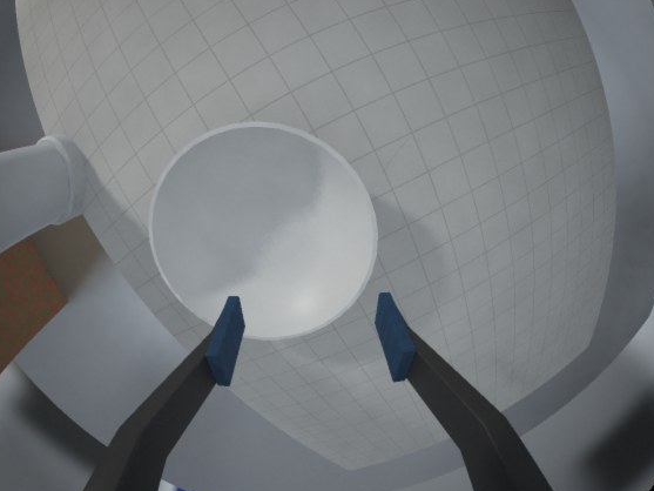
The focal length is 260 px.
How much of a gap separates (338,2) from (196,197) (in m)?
0.18

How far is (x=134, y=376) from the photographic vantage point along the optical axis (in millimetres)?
1282

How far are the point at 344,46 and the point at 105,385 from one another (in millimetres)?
2520

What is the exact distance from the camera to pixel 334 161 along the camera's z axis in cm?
14.5

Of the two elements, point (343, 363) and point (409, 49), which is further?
point (343, 363)

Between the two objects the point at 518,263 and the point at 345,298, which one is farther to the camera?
the point at 518,263

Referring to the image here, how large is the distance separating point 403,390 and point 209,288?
0.871ft

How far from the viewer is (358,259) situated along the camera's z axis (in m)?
0.18

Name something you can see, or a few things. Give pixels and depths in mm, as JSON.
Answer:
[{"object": "bowl", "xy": [263, 229], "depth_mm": 192}]

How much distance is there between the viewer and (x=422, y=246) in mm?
211

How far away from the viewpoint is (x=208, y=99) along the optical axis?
0.15 meters

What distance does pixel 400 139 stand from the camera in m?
0.18

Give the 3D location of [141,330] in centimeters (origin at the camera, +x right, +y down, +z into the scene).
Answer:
(-99.1, 46.8, 111.3)

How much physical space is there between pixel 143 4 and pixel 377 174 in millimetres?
247

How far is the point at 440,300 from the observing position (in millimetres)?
236

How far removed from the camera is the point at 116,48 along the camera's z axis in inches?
4.80

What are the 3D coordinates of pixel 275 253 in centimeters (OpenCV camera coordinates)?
(-4.0, 0.6, 20.1)
